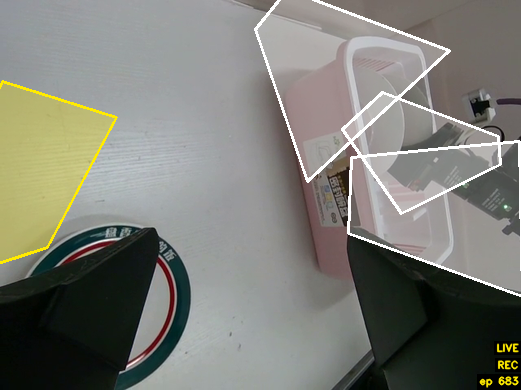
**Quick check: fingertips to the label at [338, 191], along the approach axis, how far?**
24.8 cm along the approach axis.

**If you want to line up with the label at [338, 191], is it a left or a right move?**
Right, no doubt.

